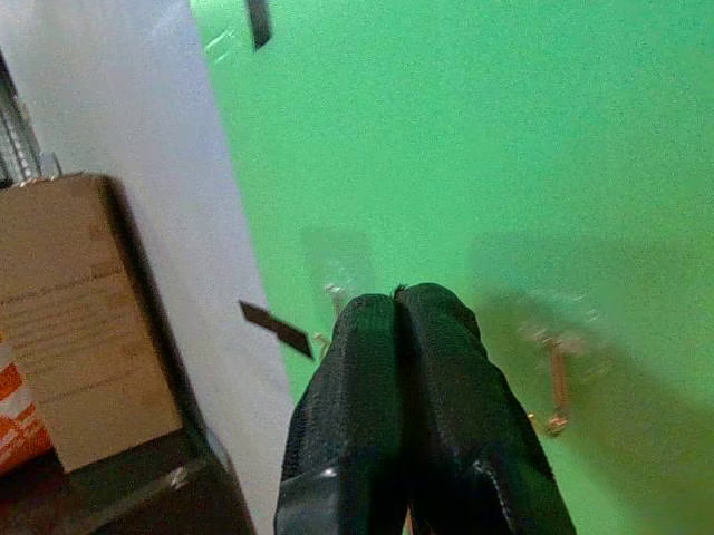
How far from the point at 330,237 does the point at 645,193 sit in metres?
0.121

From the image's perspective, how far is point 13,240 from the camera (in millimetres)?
553

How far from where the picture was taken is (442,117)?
0.118 meters

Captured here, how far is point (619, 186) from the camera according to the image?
0.289 ft

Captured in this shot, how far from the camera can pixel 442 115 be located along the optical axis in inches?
4.65

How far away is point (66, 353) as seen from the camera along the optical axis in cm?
59.3

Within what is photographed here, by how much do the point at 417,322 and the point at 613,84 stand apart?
2.27 inches

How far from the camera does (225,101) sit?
0.770 feet

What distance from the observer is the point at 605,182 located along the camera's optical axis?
3.55 inches

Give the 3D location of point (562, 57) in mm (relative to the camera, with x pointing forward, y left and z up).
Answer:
(89, -41, 41)

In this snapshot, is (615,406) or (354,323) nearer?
(354,323)

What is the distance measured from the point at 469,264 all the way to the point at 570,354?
0.035 metres

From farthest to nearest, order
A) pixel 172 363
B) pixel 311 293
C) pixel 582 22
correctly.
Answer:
1. pixel 172 363
2. pixel 311 293
3. pixel 582 22

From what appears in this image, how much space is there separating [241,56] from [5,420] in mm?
679

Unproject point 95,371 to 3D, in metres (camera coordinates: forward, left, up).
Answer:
(0.609, 0.356, -0.148)

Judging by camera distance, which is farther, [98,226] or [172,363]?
[172,363]

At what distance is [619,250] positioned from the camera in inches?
3.61

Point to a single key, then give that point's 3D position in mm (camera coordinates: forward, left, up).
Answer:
[555, 390], at (114, -51, -33)
